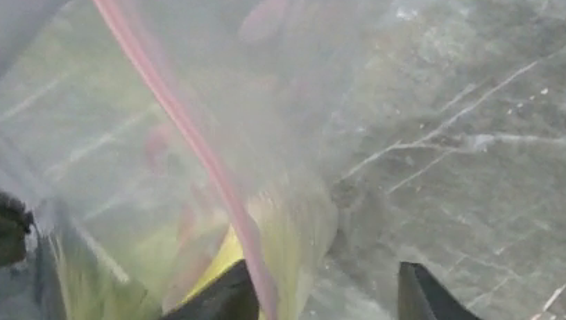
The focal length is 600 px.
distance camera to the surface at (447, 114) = 45.7 cm
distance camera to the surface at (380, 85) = 48.2 cm
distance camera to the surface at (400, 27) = 49.0 cm
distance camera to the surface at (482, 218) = 42.8 cm
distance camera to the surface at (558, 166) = 42.0 cm
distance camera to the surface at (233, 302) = 11.3 cm
